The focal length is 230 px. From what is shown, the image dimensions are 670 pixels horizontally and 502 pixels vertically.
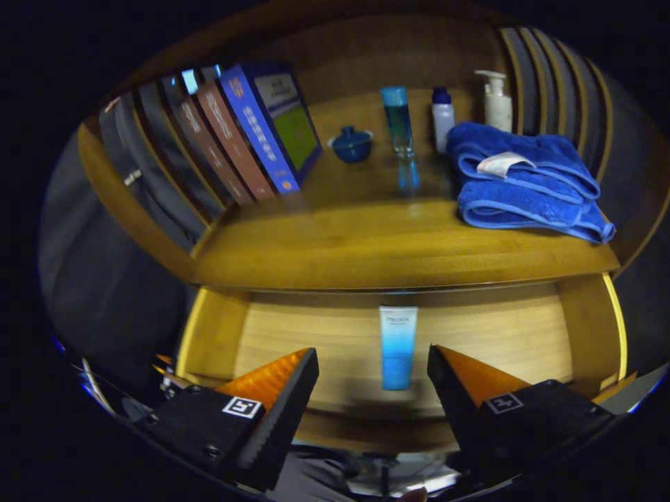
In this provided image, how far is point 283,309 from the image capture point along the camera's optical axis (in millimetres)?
324

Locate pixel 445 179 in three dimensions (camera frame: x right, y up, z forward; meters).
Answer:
(0.140, 0.109, 0.259)

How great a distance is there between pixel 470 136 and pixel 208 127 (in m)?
0.337

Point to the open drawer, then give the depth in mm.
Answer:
(507, 335), 192 mm

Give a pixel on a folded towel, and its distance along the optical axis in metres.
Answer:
(527,183), 0.136 metres

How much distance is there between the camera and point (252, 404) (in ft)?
0.216

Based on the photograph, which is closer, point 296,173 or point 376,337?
point 376,337

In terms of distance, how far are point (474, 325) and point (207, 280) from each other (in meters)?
0.336

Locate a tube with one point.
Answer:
(398,346)

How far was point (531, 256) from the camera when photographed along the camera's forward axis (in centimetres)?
14.7

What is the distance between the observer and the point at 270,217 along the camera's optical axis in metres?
0.315

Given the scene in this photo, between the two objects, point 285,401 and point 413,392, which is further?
point 413,392

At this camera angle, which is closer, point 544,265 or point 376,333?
point 544,265

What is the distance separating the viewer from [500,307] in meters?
0.217

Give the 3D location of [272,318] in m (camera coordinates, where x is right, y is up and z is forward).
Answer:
(-0.096, -0.113, 0.318)

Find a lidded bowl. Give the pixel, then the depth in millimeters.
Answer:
(350, 144), 306 millimeters

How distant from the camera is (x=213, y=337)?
0.270m

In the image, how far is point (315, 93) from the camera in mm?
322

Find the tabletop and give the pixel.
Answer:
[367, 245]

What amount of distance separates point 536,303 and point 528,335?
0.169 feet

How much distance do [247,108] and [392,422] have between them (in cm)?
46.3
